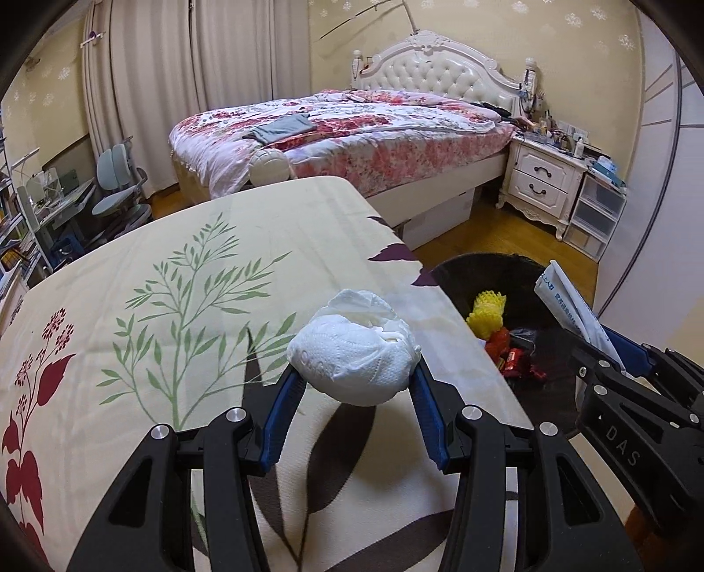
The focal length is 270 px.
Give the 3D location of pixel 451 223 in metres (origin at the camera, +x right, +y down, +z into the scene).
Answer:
(0.539, -0.398, 1.390)

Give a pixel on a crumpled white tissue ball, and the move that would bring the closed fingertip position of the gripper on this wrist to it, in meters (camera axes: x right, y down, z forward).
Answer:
(352, 357), offset (0.000, -0.014, -0.040)

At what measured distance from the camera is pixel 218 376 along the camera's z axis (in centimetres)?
15.1

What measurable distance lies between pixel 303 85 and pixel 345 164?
2795mm

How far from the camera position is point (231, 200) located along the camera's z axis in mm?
338

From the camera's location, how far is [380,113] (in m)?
0.90

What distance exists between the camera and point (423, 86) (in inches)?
69.92

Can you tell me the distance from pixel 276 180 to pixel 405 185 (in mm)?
539

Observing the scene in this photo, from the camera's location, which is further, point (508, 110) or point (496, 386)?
point (508, 110)

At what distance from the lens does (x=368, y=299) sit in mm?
115

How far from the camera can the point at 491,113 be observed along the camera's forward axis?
119.9 centimetres

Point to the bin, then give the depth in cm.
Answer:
(484, 269), 35.9 cm

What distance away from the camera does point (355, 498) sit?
0.10 meters

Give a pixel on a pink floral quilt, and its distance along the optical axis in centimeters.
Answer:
(352, 128), 71.8 centimeters

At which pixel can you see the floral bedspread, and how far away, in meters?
(176, 286), 0.213 meters

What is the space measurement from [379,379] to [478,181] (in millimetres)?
1564

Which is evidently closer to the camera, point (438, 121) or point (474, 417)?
point (474, 417)

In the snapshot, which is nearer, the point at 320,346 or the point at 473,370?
the point at 320,346

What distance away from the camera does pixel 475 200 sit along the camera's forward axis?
5.278 ft

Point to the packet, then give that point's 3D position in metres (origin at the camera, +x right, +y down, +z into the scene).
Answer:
[568, 308], at (0.124, 0.007, 0.120)

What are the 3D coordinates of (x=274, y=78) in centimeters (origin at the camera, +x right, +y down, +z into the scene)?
(-86.3, -238.2, 214.8)

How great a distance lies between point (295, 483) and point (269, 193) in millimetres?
344
